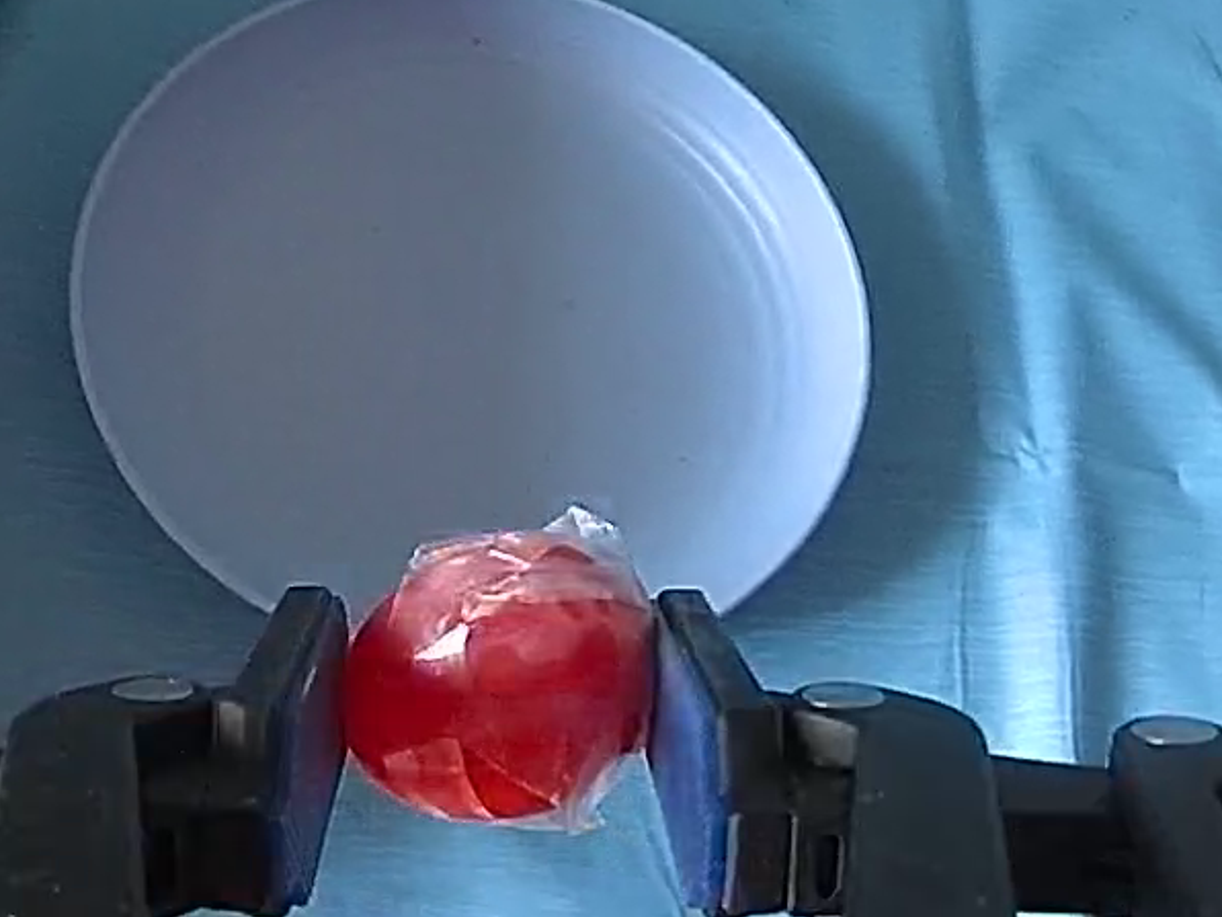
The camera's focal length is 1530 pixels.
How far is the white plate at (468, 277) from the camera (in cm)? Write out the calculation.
Physical span ≈ 19.7 cm
Opposite edges: (68, 299), (863, 281)
Apparent span = √((863 - 68)² + (299 - 281)²) = 795 px
Depth = focal length · physical span / apparent span = 1530 · 19.7 / 795 = 37.9 cm
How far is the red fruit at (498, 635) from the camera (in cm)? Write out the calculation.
Physical span ≈ 2.8 cm
Opposite edges: (498, 532), (498, 823)
Apparent span = 823 - 532 = 291 px
Depth = focal length · physical span / apparent span = 1530 · 2.8 / 291 = 14.7 cm
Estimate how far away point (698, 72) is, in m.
0.41
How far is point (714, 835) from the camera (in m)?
0.10
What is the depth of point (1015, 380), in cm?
39.9
